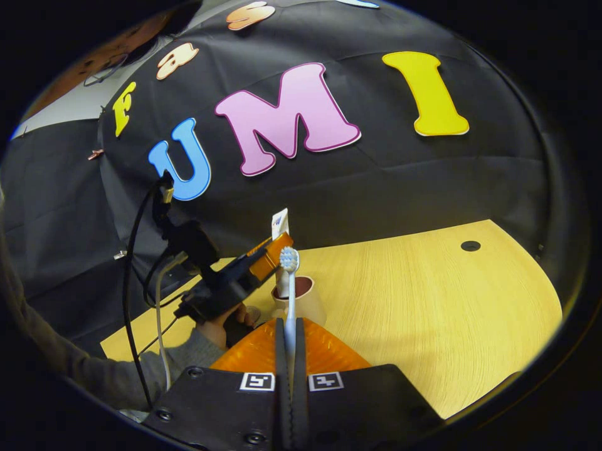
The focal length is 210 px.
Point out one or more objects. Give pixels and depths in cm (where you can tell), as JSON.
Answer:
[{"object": "white toothbrush", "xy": [291, 305]}, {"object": "wooden desktop", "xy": [419, 300], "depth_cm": 28.9}, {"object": "tube", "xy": [279, 227]}]

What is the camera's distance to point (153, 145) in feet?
1.96

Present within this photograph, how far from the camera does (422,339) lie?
20.6cm

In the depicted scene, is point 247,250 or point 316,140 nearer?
point 316,140

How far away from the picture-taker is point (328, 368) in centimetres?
7.3

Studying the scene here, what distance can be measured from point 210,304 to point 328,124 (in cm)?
50.2

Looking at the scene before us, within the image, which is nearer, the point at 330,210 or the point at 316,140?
the point at 316,140

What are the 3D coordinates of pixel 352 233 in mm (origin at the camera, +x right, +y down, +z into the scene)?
(158, 29, 608)

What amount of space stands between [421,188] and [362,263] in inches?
11.05

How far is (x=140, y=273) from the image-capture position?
2.519 feet

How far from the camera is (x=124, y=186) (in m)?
0.77

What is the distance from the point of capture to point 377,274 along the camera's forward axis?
0.42 m

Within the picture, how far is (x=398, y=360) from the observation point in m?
0.19

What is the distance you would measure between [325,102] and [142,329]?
994 mm

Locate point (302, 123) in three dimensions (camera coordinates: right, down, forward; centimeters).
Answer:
(0.9, -30.3, 46.7)

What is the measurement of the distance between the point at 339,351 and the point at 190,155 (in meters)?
0.74

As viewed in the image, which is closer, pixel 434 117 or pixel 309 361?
pixel 309 361

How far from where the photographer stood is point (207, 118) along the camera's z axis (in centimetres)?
50.9
